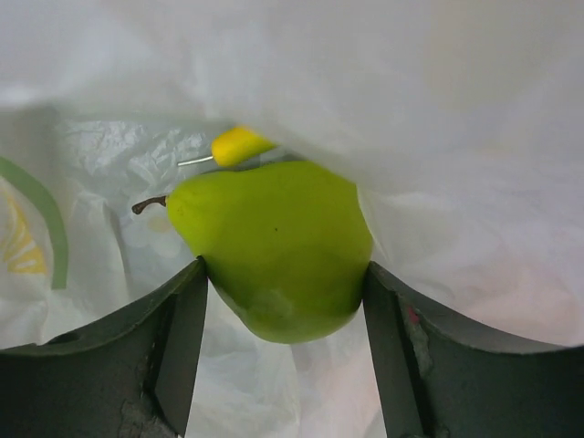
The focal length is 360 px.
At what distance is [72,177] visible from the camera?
0.166 meters

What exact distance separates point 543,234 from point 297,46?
0.194 meters

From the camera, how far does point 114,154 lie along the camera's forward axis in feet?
0.541

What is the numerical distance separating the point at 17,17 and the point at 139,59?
0.043m

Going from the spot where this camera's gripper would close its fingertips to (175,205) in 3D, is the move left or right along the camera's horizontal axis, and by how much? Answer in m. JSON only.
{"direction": "left", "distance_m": 0.049}

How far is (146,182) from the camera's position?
17.5cm

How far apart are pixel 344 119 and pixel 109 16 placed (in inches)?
4.31

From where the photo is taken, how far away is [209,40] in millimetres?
150

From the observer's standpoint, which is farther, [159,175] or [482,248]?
[482,248]

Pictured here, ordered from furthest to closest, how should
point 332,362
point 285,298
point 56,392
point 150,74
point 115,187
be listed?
point 332,362, point 115,187, point 150,74, point 285,298, point 56,392

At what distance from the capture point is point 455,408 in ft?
0.217

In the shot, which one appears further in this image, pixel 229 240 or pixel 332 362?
pixel 332 362

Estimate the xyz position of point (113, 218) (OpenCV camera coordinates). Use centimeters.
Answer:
(-9.0, -0.1, 18.1)

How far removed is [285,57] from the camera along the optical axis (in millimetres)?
159

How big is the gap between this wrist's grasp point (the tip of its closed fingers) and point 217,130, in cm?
7.4

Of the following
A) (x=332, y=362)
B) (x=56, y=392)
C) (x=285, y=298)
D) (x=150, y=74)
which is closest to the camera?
(x=56, y=392)

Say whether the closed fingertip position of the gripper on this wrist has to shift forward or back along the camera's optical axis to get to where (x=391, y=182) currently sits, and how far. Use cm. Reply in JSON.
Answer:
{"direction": "forward", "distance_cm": 5.4}

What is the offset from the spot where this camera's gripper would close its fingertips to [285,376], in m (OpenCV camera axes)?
(-0.002, 0.093, 0.109)

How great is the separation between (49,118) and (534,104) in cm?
24.5

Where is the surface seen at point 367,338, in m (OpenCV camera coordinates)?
(0.052, 0.080, 0.240)

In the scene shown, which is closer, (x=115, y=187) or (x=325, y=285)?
(x=325, y=285)

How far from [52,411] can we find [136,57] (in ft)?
0.450

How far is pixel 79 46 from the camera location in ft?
0.464

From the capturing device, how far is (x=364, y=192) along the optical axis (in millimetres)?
203

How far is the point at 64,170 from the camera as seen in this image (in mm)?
164

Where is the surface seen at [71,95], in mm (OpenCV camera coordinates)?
(-93, -53, 149)
